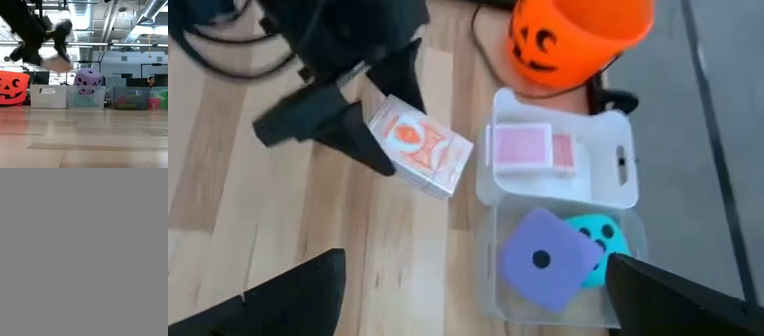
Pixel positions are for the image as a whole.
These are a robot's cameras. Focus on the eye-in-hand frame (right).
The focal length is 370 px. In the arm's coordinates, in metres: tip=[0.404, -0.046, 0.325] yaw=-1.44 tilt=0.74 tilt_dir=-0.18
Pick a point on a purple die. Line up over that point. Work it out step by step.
Purple die: at (545, 261)
Where the gripper would land: (372, 315)
Error right in the picture ~ 0.147 m
Error up in the picture ~ 0.045 m
Picture right, in the arm's axes = (cos(yaw), sin(yaw)) = (cos(-1.44), sin(-1.44)) = (0.130, -0.991)
Picture up, in the arm's axes = (-sin(yaw), cos(yaw)) = (0.991, 0.130)
Move = error right * picture right + error up * picture up = 0.147 * (0.130, -0.991) + 0.045 * (0.991, 0.130) = (0.064, -0.140) m
New position = tip + move = (0.404, -0.046) + (0.064, -0.140) = (0.468, -0.186) m
Distance to move = sqrt(0.064**2 + (-0.140)**2) = 0.154 m
Lined up before the move (within 0.02 m)? 0.154 >= 0.02, so no
